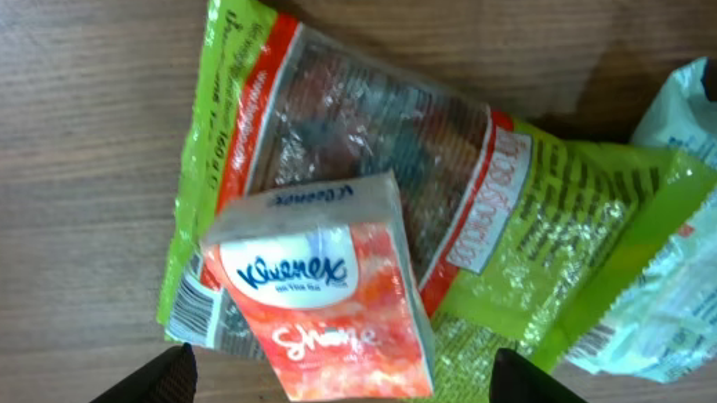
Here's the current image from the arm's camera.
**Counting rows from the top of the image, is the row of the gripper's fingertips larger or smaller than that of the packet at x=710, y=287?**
larger

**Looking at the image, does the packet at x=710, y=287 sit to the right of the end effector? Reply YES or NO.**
YES

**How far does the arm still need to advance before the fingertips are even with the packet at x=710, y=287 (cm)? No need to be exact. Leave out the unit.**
6

